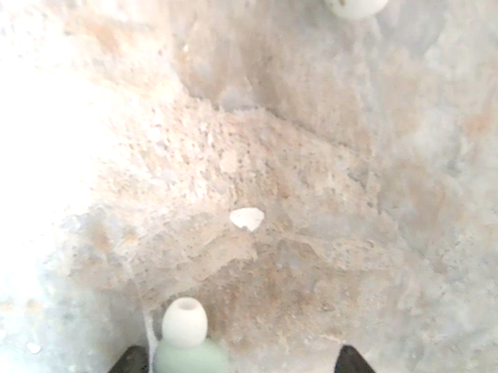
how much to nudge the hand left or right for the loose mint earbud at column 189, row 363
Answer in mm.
About 14 mm to the left.
